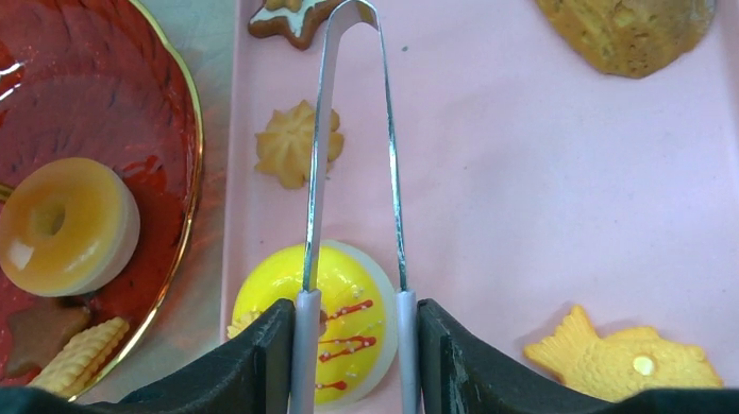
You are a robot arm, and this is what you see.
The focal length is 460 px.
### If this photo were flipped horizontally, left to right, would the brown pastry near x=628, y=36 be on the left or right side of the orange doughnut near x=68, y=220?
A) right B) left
B

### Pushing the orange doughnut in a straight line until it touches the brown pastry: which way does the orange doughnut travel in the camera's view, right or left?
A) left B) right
B

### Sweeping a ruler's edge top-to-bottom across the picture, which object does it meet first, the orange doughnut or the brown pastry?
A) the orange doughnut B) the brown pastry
B

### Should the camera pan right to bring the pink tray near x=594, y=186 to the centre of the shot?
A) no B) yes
B

